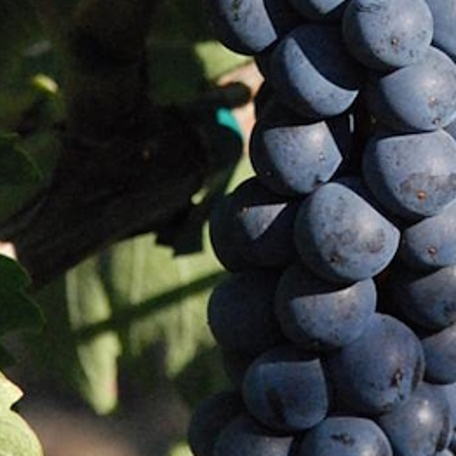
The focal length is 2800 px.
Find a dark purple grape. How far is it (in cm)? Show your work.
Pixel: (343, 232)
Edge pixels: (310, 195), (380, 272)
Size in the image = sqrt((380 - 310)**2 + (272 - 195)**2) = 104 px
Physical size ~ 1.5 cm
Depth = focal length * physical size / size in the image = 2800 * 1.5 / 104 = 40.4 cm
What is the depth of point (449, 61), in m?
0.410
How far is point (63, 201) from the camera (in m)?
0.482
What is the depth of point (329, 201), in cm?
41.0
